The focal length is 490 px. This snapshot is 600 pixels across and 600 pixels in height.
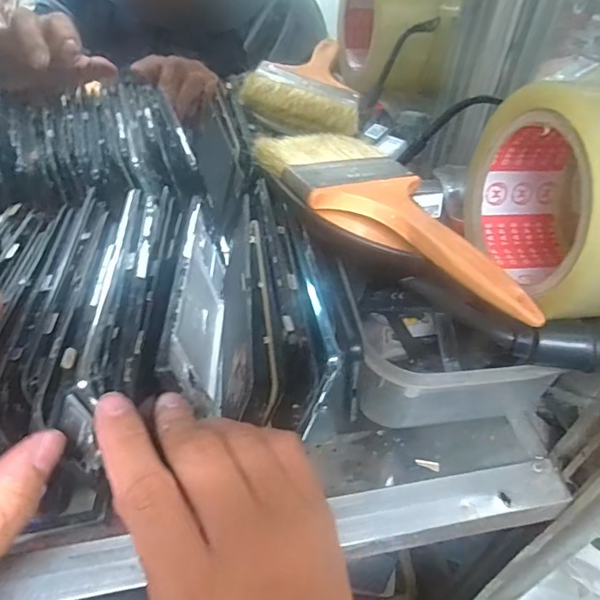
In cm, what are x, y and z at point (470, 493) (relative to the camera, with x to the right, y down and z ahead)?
(9.4, 10.6, 27.0)

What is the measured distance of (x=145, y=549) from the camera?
0.18 metres

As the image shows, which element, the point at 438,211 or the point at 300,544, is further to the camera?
the point at 438,211

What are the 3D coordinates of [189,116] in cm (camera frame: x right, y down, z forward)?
(-11.2, -18.7, 50.3)

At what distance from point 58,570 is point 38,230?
19.0cm

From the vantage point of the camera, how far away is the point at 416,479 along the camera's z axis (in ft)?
0.91

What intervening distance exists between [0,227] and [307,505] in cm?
24.2

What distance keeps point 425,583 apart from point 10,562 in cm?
45.6

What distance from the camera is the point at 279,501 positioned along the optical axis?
0.20 metres

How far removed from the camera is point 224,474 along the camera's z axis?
0.20 meters

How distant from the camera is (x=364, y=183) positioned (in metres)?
0.29

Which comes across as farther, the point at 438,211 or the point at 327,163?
the point at 438,211

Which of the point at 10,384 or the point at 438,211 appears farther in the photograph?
the point at 438,211

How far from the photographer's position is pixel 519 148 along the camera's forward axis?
26.1 centimetres

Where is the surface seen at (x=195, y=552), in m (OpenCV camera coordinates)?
(-0.039, 0.095, 0.185)

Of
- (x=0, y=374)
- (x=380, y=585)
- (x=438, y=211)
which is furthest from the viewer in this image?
(x=380, y=585)

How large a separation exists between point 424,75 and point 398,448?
319mm

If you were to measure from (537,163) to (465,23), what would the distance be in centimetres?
11.8

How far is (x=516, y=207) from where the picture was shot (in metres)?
0.28

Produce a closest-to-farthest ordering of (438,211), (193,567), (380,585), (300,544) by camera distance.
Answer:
1. (193,567)
2. (300,544)
3. (438,211)
4. (380,585)

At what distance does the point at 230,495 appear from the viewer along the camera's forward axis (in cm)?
19.7

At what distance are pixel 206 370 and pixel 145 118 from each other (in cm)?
22.1

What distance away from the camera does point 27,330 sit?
0.24m
